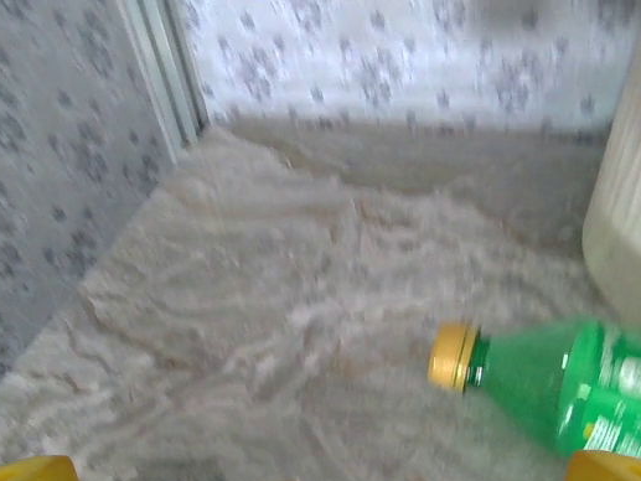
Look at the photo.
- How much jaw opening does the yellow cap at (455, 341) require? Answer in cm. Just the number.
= 1.7
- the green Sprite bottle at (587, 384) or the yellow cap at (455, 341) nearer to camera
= green Sprite bottle
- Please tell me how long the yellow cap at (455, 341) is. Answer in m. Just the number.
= 0.030
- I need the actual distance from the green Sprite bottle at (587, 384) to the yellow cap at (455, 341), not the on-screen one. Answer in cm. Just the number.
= 5.4
